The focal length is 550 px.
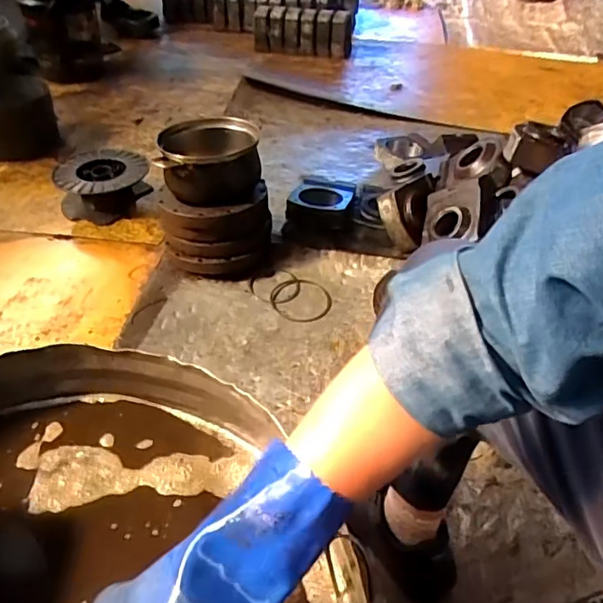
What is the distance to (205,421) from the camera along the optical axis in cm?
63.5

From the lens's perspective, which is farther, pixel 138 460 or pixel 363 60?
pixel 363 60

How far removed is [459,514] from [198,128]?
929mm

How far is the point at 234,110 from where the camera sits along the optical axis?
5.914 feet

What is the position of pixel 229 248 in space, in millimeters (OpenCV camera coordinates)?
(-155, -114, 1188)

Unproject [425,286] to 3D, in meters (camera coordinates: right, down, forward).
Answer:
(0.074, -0.009, 0.327)

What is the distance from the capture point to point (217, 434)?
0.627 meters

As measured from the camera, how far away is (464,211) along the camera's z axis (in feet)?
4.034

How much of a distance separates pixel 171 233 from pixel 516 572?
2.982 ft

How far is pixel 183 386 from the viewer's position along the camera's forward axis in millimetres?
613

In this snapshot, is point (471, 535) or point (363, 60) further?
point (363, 60)

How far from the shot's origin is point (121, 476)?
0.587 m

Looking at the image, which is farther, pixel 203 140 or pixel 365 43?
pixel 365 43

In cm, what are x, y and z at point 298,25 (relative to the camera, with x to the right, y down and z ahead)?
(-1.1, -104.7, 209.2)

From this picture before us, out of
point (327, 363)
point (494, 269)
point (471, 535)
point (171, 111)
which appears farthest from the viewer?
point (171, 111)

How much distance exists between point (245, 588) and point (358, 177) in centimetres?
132.5

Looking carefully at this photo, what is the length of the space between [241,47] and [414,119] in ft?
2.968

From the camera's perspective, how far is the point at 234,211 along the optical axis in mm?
1154

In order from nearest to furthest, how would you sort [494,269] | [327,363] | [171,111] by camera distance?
[494,269] → [327,363] → [171,111]

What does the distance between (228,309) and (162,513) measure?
63.1cm

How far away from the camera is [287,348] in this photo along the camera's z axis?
1.105 meters

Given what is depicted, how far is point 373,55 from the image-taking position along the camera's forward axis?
2.210m

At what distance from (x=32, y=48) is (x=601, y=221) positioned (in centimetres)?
271.7
